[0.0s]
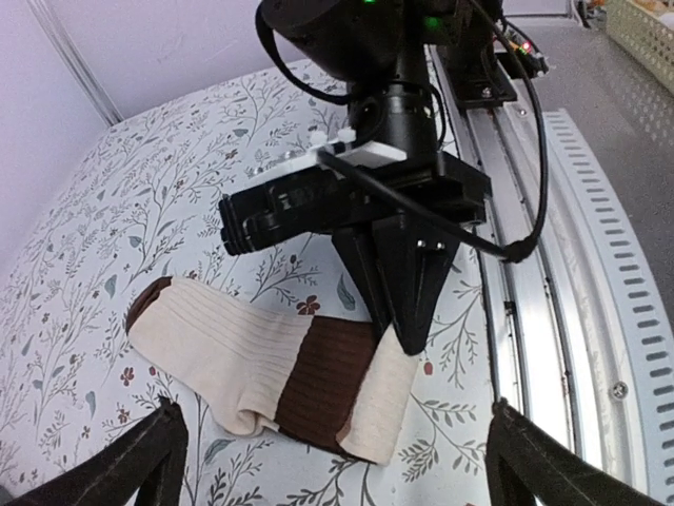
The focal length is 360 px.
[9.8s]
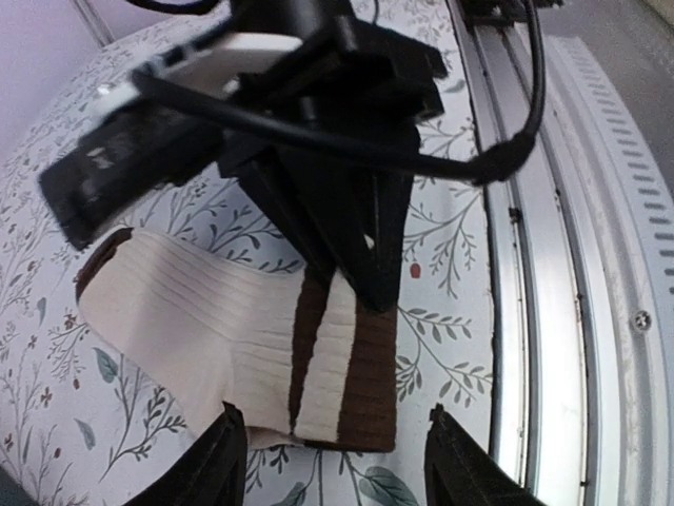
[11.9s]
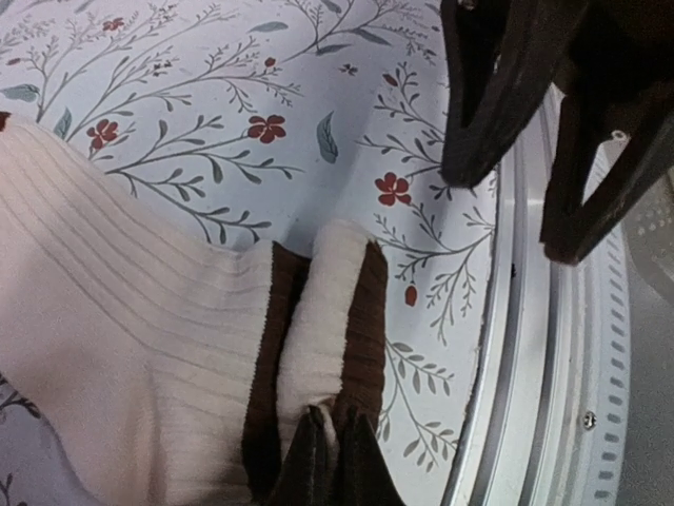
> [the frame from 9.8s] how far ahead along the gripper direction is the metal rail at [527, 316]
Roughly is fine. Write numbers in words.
Six centimetres.
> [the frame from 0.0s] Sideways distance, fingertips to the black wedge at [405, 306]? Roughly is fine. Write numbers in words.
Right: four centimetres.
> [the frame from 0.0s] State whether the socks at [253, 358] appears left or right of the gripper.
Left.
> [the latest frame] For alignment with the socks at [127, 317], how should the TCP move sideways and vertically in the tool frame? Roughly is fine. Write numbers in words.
Left: six centimetres, then up: three centimetres.
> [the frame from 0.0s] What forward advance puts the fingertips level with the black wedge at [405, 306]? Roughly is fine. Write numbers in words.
Nine centimetres.
